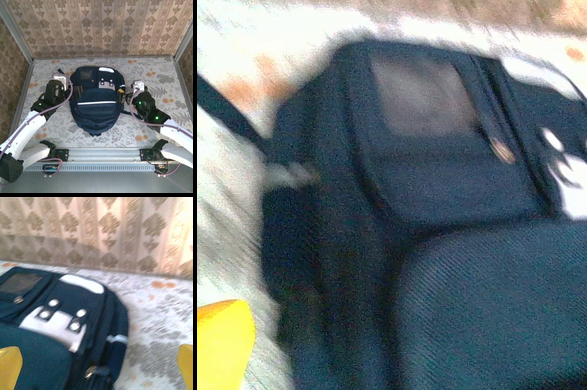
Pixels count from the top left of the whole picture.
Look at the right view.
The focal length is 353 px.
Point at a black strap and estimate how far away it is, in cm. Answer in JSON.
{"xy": [207, 100], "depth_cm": 34.9}
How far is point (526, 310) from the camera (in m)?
0.21
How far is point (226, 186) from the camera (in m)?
0.32
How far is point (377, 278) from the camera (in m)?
0.20
